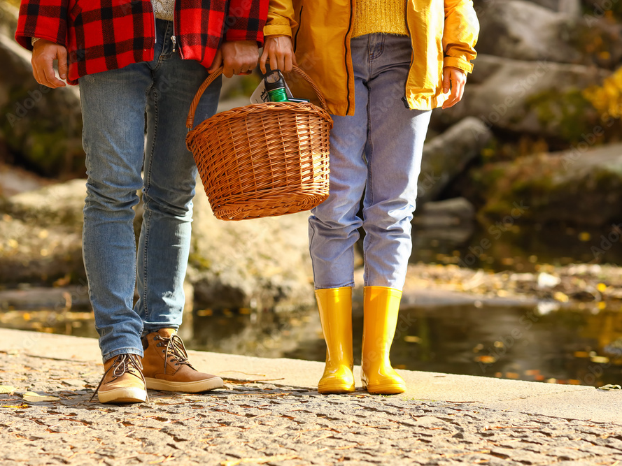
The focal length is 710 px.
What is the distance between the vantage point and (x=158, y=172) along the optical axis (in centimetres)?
228

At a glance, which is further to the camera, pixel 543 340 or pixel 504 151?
pixel 504 151

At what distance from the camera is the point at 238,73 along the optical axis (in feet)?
7.44

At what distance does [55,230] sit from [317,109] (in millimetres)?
4828

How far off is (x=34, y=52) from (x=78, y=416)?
1051 mm

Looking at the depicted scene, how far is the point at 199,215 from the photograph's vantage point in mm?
5147

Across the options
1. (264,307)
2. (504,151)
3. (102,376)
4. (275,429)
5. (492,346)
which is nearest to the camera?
(275,429)

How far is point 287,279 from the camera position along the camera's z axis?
5.15 meters

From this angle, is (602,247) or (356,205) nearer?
(356,205)

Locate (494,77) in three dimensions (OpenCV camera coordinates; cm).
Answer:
(393, -333, 1514)

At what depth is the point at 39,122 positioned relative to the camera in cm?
1225

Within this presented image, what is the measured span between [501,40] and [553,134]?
3.13m

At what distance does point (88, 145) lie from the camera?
6.85ft

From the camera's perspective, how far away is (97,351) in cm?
293

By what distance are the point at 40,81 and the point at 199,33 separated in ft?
1.60

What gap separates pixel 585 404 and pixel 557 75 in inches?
545

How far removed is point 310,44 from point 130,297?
96 centimetres

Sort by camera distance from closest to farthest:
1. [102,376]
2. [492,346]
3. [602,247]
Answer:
1. [102,376]
2. [492,346]
3. [602,247]

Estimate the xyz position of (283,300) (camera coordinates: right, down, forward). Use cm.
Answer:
(-20, 48, 507)

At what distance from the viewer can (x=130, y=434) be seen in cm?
171

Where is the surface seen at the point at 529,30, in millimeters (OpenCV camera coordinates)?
(5016, -4662, 16205)

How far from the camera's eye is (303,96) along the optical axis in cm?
229

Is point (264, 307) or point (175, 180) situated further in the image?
point (264, 307)
